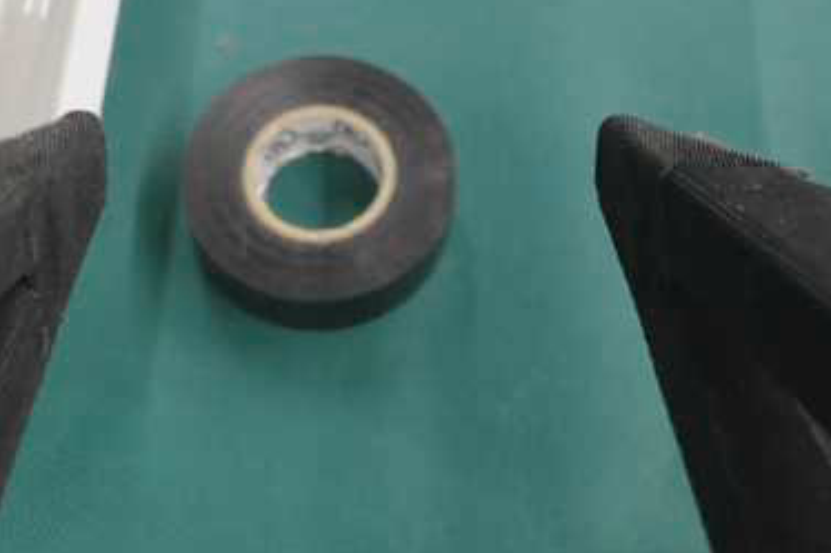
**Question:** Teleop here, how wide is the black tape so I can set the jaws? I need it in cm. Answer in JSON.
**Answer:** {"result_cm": 6.4}

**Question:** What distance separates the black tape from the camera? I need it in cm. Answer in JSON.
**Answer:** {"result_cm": 32.5}

